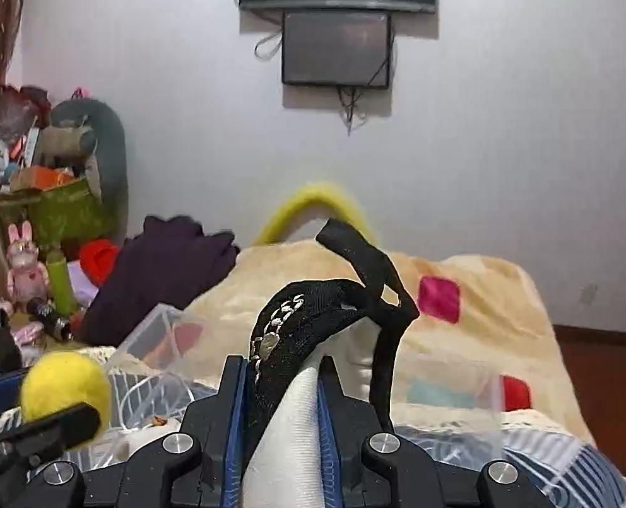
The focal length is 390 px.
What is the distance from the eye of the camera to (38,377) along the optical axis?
0.129m

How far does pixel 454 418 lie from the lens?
25.8cm

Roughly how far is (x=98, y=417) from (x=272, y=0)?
1485 mm

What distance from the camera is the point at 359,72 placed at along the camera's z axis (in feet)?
4.194

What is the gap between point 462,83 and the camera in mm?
1279

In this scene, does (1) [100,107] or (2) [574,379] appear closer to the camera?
(2) [574,379]

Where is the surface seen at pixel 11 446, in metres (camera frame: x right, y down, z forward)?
(-0.106, 0.068, 0.095)

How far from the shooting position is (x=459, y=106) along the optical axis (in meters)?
1.315

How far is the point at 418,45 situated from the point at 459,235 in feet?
2.495

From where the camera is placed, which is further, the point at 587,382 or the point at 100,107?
the point at 100,107

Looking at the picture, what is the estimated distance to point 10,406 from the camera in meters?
0.135

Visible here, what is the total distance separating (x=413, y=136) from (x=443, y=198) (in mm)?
270

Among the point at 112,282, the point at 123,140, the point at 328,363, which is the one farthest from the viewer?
the point at 123,140

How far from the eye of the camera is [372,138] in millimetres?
1433

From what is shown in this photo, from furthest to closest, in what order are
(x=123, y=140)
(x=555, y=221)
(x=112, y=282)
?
(x=123, y=140)
(x=555, y=221)
(x=112, y=282)

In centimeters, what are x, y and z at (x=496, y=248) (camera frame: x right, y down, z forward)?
(76.5, -3.0, 150.0)

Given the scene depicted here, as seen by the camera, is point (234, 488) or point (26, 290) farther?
point (26, 290)

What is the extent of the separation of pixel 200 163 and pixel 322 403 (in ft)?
5.350

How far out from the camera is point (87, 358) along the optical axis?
5.98 inches

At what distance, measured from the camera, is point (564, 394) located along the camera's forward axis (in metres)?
0.523

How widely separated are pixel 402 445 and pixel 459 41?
1.509 meters

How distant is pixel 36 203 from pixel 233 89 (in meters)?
0.916

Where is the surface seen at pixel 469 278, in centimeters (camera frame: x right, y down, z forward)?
(31.4, 4.6, 73.9)
